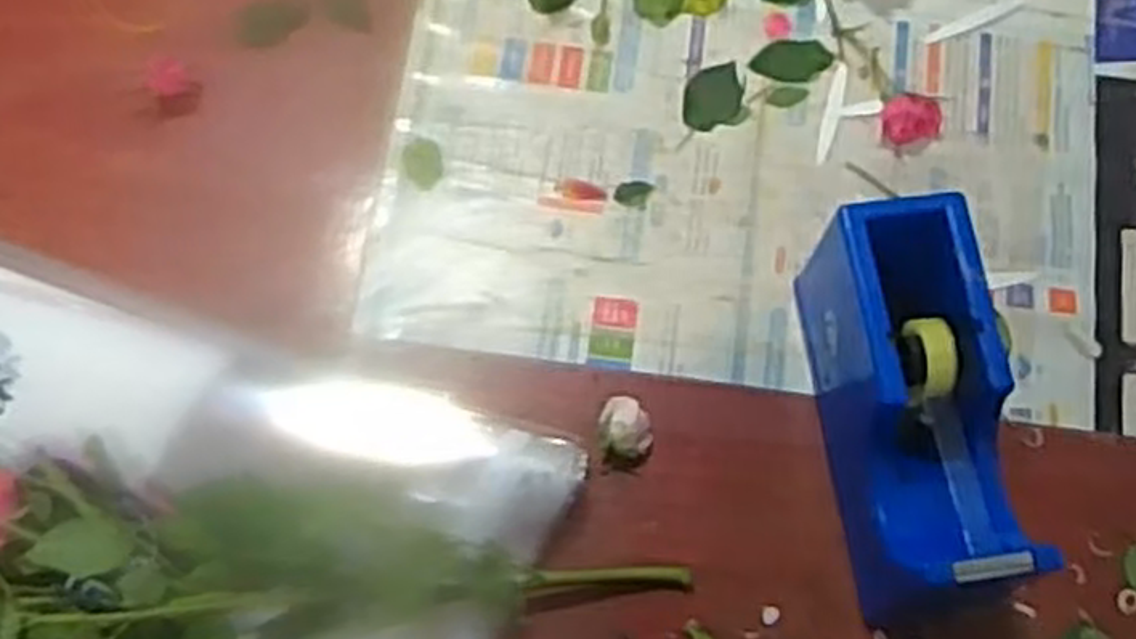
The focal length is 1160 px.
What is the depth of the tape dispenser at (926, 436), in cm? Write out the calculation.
Opposite edges: (860, 202), (961, 602)
True size ≈ 21.5 cm
Size in pixels = √((961 - 860)² + (602 - 202)²) = 413 px
Distance = focal length · true size / size in pixels = 1160 · 21.5 / 413 = 60.4 cm
